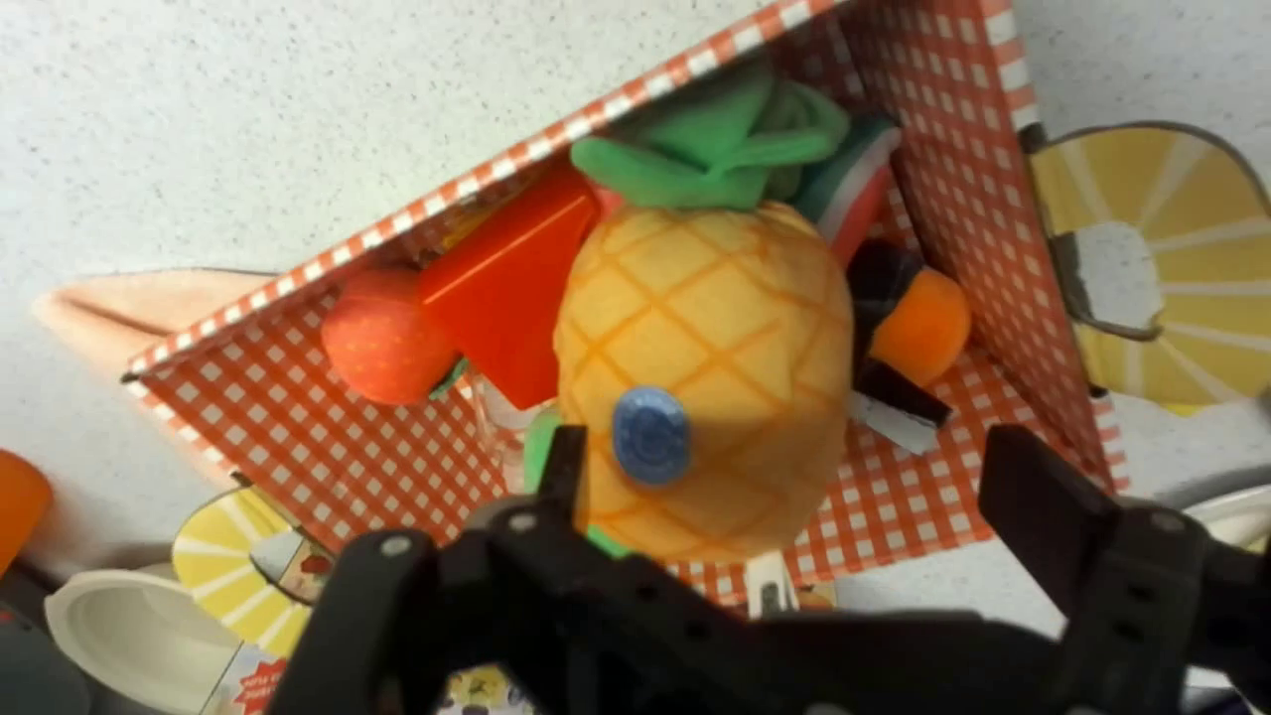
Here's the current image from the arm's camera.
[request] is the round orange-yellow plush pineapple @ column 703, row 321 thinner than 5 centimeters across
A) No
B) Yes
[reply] A
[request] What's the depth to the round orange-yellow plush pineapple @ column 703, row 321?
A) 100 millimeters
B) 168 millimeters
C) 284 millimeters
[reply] B
